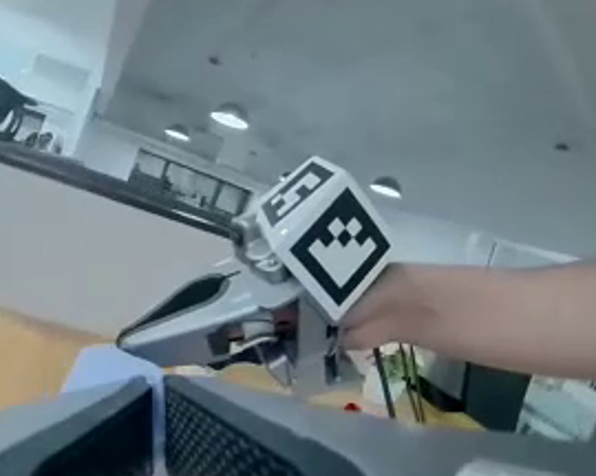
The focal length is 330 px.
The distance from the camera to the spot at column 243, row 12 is 8.7 ft.
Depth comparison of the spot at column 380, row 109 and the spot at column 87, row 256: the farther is the spot at column 380, row 109.
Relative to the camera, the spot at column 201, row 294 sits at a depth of 0.8 ft.
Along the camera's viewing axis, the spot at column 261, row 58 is 11.0 ft out.
